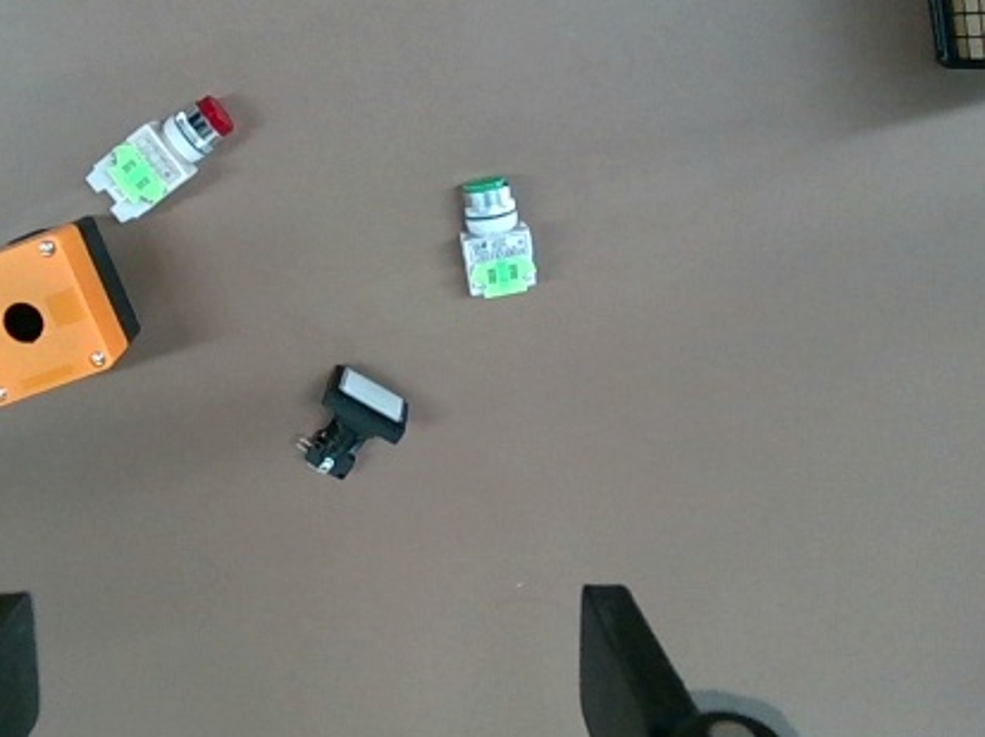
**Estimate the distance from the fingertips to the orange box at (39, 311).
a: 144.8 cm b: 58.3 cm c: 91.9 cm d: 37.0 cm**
d

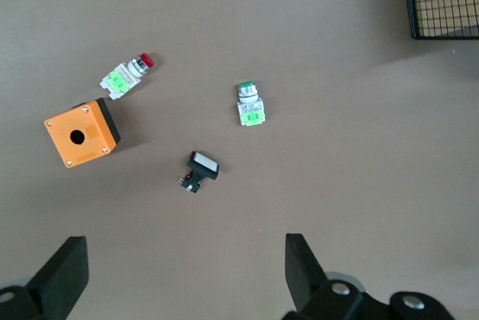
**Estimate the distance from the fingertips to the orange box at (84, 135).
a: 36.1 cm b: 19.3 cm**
a

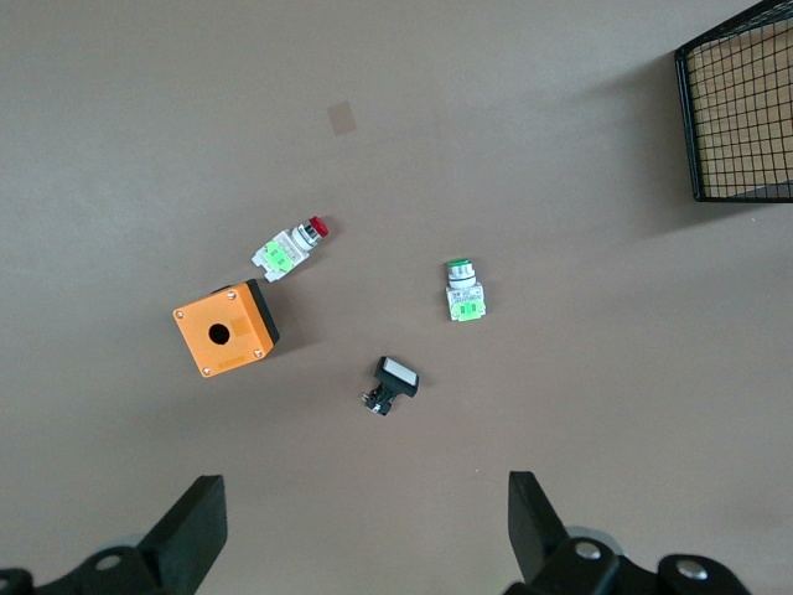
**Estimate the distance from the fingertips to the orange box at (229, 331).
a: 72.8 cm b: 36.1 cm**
b

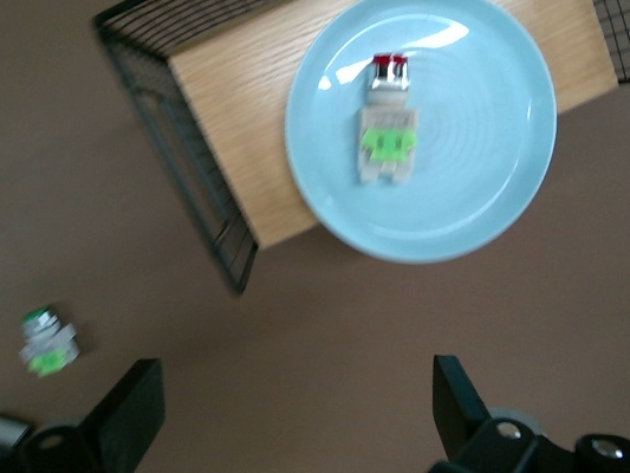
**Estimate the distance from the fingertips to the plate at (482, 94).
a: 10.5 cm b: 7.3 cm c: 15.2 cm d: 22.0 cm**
d

